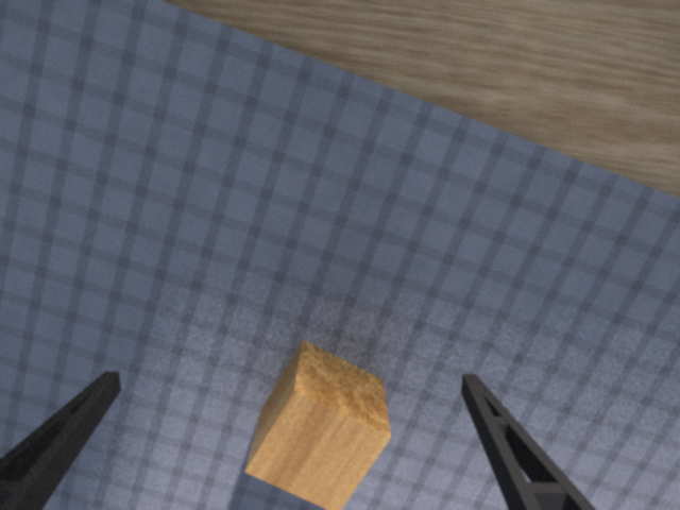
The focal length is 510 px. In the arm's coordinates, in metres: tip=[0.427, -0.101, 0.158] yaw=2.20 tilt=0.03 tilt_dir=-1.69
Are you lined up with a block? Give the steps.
Block: at (320, 428)
Going straight down, the gripper lands at: (310, 281)
Error right in the image: about 0.007 m
Error up in the image: about -0.046 m
Image right, in the arm's axes = (cos(yaw), sin(yaw)) = (cos(2.20), sin(2.20)) = (-0.589, 0.808)
Image up, in the arm's axes = (-sin(yaw), cos(yaw)) = (-0.808, -0.589)
Move = error right * image right + error up * image up = 0.007 * (-0.589, 0.808) + (-0.046) * (-0.808, -0.589) = (0.033, 0.033) m
Goal = tip + move = (0.427, -0.101) + (0.033, 0.033) = (0.460, -0.068) m
Distance to move = sqrt(0.033^2 + 0.033^2) = 0.047 m
Lined up (within 0.02 m)? 0.047 >= 0.02, so no
